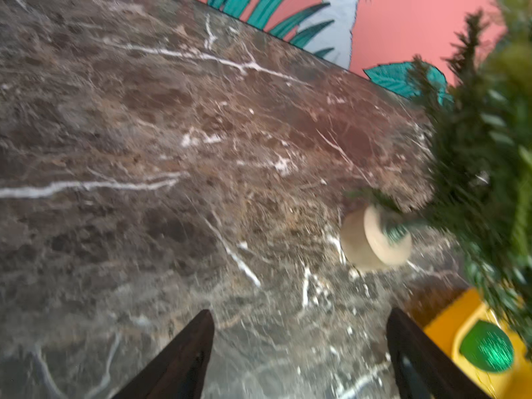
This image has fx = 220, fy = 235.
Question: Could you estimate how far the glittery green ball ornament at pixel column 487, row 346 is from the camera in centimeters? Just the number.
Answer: 27.3

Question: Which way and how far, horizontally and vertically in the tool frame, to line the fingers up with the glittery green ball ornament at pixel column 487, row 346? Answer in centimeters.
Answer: 23.1 right, 19.2 down

